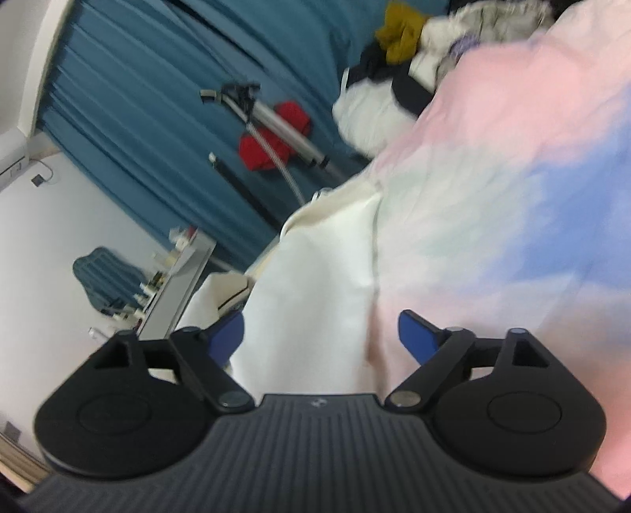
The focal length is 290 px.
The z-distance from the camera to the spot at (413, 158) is 35.3 centimeters.
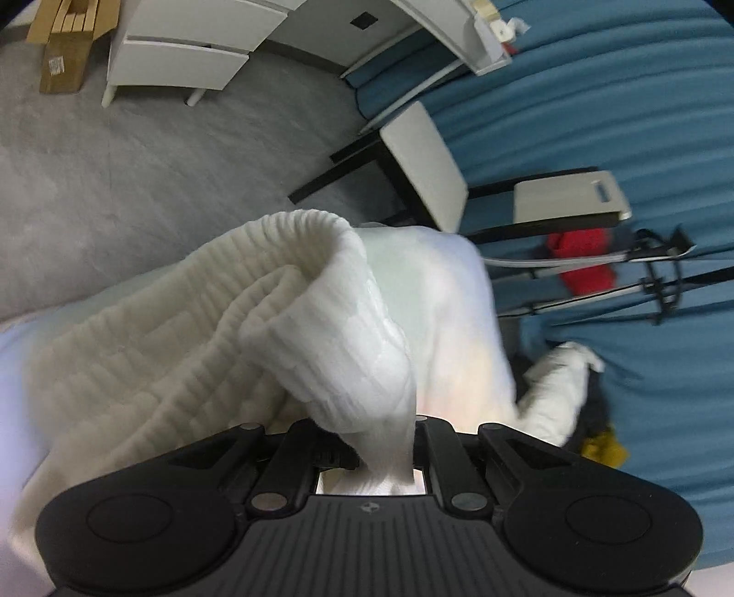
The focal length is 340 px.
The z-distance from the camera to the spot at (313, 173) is 116.7 centimeters.
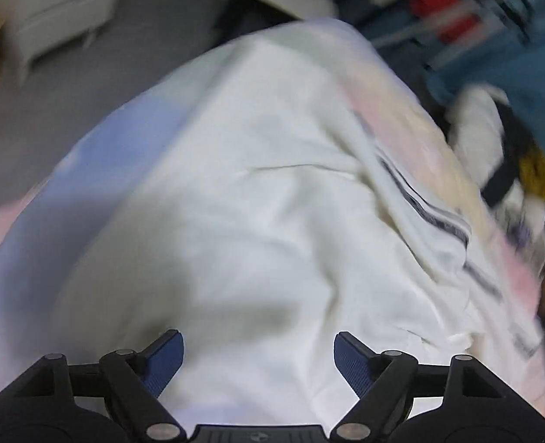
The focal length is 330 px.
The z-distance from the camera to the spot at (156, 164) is 24.0 centimeters.
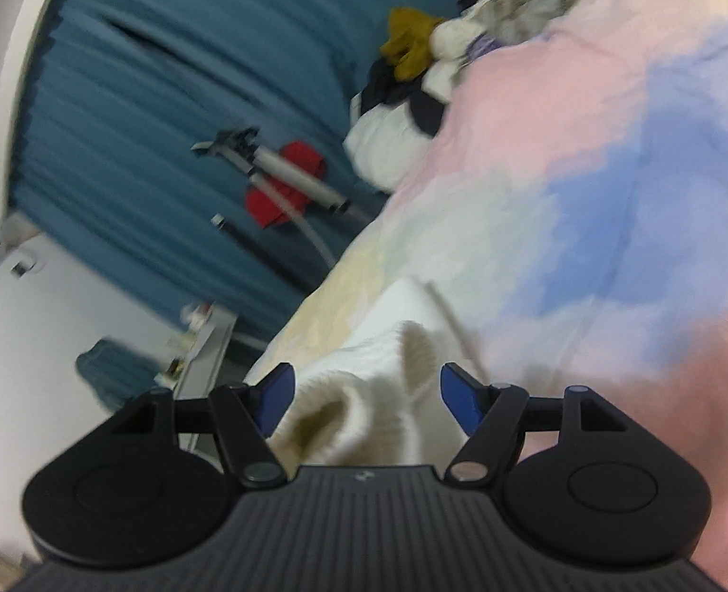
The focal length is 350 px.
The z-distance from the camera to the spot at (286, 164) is 118.4 centimeters.
